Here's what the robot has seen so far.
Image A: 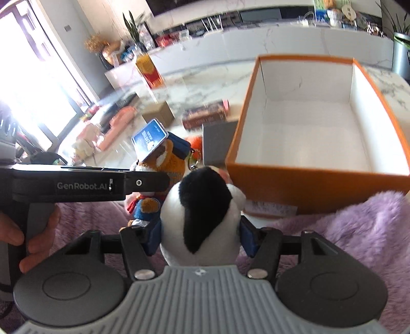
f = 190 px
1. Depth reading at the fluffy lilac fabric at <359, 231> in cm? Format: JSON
{"answer_cm": 12.1}
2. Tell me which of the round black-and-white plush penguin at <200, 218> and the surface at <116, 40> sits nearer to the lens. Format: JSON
{"answer": "round black-and-white plush penguin at <200, 218>"}
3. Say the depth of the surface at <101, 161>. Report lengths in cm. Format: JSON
{"answer_cm": 52.5}
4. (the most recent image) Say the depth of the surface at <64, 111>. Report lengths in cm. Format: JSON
{"answer_cm": 241.0}
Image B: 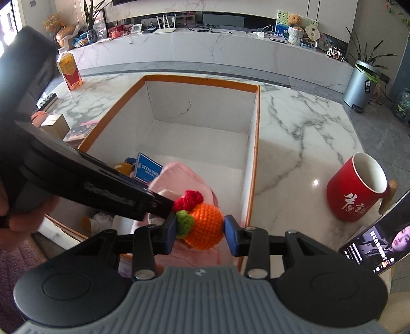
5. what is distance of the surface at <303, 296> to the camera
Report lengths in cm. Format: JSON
{"answer_cm": 4.4}
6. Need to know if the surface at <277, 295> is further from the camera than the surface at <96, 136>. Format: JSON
{"answer": false}
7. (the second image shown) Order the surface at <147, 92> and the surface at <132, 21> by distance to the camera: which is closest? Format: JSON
{"answer": "surface at <147, 92>"}
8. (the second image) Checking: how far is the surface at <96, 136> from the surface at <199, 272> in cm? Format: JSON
{"answer_cm": 25.4}
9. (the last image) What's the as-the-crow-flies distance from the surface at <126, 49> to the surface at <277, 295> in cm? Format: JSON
{"answer_cm": 226.4}
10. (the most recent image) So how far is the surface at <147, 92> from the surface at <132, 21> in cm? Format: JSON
{"answer_cm": 212.3}
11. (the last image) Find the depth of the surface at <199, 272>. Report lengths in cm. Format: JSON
{"answer_cm": 5.8}
